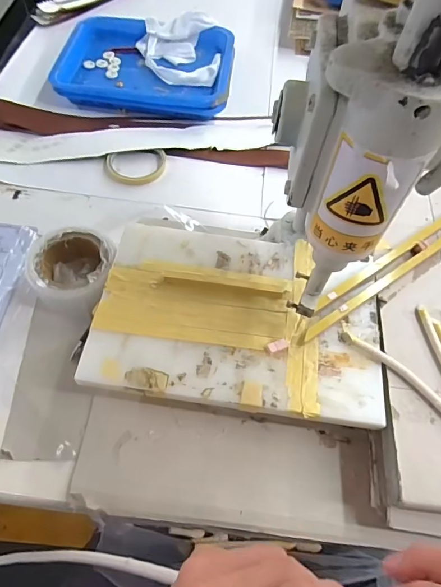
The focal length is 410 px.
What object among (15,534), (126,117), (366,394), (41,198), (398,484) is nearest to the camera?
(398,484)

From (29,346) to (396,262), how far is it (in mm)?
433

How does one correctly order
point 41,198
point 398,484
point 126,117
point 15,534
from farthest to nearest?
1. point 15,534
2. point 126,117
3. point 41,198
4. point 398,484

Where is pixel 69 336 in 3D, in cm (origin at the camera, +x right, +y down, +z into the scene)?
(-17.3, 4.9, 47.0)

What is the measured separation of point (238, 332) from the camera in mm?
425

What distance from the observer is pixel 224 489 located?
0.40 meters

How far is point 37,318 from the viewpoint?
1.591 ft

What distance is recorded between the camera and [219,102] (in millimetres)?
654

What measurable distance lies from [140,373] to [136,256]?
0.453ft

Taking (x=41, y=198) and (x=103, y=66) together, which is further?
(x=103, y=66)

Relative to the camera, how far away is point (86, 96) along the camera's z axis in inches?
26.26

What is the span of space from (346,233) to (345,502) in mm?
280

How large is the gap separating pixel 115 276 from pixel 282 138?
0.25m

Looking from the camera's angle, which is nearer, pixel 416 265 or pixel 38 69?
pixel 416 265

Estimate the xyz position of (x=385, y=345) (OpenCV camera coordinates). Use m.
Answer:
(0.172, 0.054, 0.426)

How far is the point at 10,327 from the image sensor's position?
476 mm

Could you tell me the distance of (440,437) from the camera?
380 millimetres

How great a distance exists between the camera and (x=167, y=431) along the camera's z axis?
430 mm

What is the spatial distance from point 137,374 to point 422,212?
1.303ft

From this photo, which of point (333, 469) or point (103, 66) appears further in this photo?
point (103, 66)

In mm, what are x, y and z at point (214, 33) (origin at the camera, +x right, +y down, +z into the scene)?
(-11, -457, 720)

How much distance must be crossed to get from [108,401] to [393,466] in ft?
0.95

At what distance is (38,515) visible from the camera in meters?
1.00
